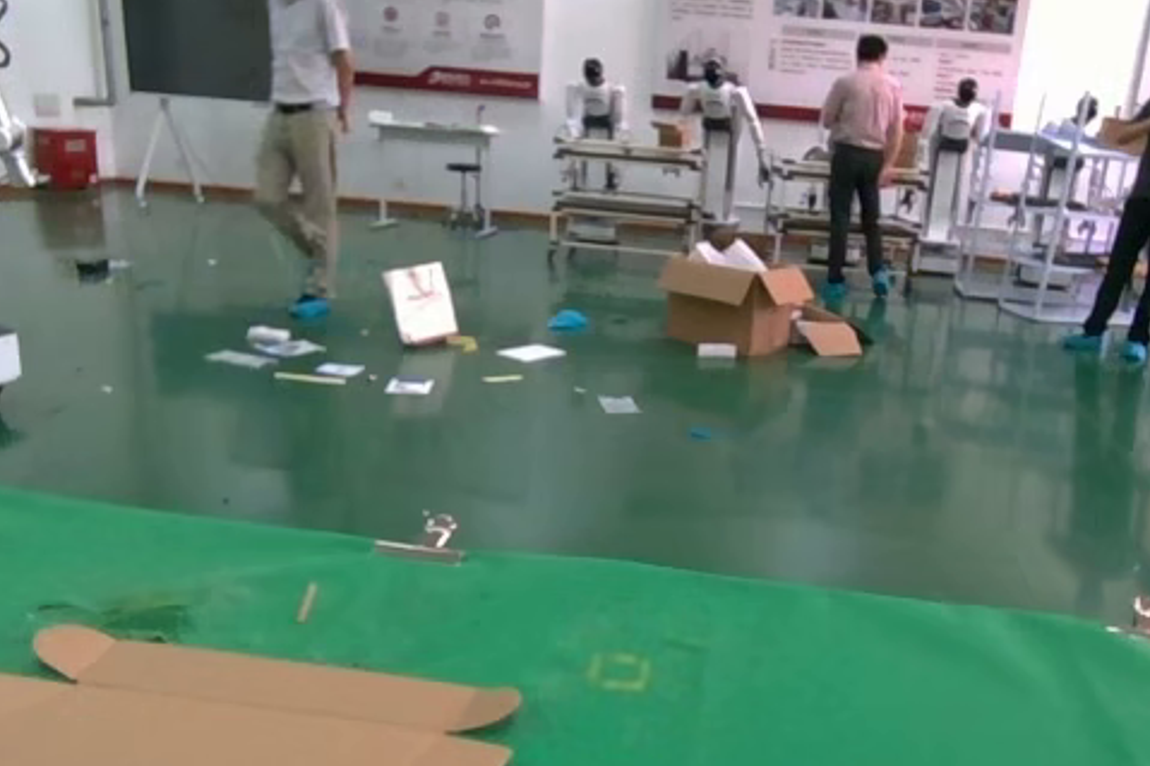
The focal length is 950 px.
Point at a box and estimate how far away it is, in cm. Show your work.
Location: (719, 303)
Edge pixels: (669, 302), (793, 312)
Size in the image = √((793 - 669)² + (312 - 302)²) = 124 px
Physical size ≈ 59.7 cm
Depth = focal length · physical size / size in the image = 950 · 59.7 / 124 = 457.4 cm
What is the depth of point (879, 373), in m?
4.216
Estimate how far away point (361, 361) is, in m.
3.915
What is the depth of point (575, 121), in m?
6.201
